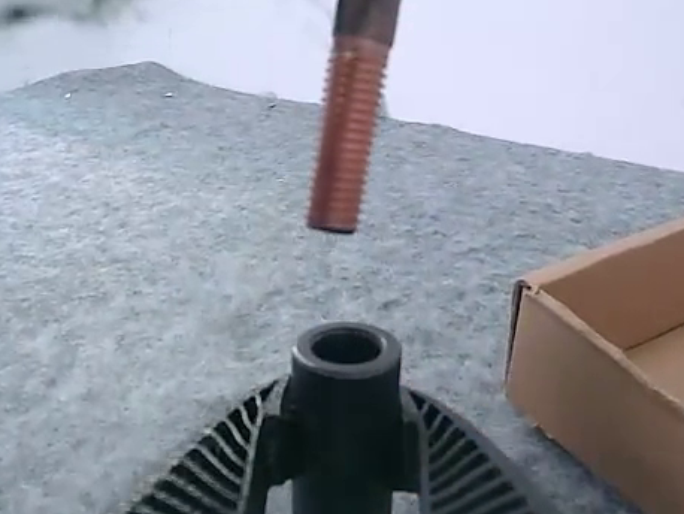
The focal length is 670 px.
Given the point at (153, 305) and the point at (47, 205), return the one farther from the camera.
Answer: the point at (47, 205)
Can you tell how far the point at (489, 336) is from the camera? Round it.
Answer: ~9 inches
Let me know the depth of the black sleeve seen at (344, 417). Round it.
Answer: ~4 inches
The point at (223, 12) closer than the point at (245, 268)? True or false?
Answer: false
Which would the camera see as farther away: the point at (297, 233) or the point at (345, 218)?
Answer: the point at (297, 233)
